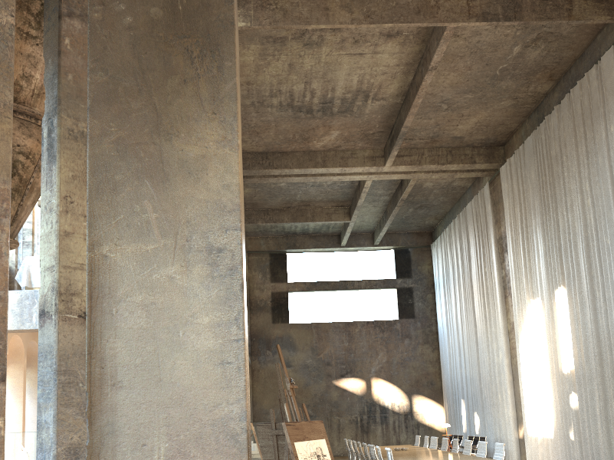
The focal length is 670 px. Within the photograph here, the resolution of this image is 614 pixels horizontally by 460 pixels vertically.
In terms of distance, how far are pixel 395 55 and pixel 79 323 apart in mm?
11354

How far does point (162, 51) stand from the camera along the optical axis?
5.18 metres

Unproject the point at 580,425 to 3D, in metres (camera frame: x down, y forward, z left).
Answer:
(4.43, 14.96, -6.22)

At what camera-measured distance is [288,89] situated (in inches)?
655

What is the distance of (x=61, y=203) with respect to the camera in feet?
19.6

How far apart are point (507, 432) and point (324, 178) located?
944cm

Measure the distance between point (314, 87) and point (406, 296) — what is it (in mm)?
14352

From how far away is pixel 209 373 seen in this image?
14.9 feet

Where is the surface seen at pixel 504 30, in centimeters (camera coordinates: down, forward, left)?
(-410, 1469, -410)

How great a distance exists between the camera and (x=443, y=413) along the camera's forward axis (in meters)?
27.6

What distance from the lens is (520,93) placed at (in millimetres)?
17429

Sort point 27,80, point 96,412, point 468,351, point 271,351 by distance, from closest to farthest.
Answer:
point 96,412
point 27,80
point 468,351
point 271,351

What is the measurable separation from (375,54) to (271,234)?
1425cm

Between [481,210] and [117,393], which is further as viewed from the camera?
[481,210]

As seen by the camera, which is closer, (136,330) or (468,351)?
(136,330)

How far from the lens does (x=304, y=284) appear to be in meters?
28.8

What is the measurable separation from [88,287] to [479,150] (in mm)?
17459

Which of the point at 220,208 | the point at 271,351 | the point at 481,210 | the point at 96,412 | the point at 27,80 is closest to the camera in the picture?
the point at 96,412

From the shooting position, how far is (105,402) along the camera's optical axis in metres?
4.45

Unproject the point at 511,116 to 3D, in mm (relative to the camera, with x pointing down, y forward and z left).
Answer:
(-2994, 18731, -5500)

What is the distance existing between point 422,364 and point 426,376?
1.67 ft

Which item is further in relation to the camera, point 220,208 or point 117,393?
point 220,208

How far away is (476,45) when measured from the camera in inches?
598
